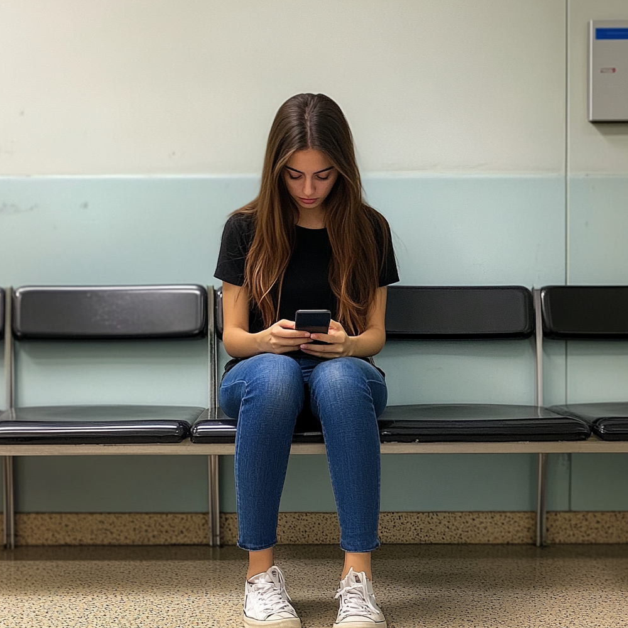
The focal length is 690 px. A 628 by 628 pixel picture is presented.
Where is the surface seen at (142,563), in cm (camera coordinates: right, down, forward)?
(-54, 79, 219)

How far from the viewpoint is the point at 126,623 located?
1685 mm

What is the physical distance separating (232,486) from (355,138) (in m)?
1.29

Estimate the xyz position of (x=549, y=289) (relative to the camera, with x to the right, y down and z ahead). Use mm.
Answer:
(789, -83, 2311)

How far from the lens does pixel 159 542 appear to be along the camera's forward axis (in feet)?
7.93

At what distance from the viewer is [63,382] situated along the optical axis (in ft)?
7.85

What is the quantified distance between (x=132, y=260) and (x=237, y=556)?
42.1 inches

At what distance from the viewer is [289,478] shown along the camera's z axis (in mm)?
2431

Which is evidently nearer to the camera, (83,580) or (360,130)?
(83,580)

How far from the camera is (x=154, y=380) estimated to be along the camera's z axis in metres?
2.41

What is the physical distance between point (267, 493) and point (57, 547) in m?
1.16

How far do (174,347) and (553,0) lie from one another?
5.83 ft

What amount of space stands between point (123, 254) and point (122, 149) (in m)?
0.37

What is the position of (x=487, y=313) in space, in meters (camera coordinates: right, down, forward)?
(0.57, 0.00, 2.29)

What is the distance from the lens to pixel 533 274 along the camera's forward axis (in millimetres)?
2418

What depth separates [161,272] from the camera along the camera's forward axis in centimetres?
243

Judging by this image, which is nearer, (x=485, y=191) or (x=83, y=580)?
(x=83, y=580)

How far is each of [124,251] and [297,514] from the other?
1.10 m

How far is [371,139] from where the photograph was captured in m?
2.40

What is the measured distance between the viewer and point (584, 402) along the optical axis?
7.85 feet
